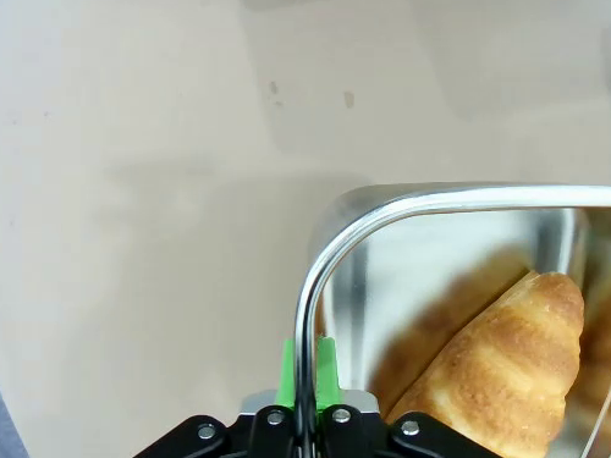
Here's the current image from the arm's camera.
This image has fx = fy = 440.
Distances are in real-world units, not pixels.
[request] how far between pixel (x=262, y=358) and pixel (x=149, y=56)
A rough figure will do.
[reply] About 26 cm.
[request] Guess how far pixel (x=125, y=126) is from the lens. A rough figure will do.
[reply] About 32 cm.
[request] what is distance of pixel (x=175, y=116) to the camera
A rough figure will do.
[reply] About 33 cm.
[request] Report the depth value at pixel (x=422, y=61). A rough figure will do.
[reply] About 34 cm.
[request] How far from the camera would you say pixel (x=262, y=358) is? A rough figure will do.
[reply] About 35 cm.
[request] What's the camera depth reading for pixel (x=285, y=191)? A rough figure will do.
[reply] About 34 cm.
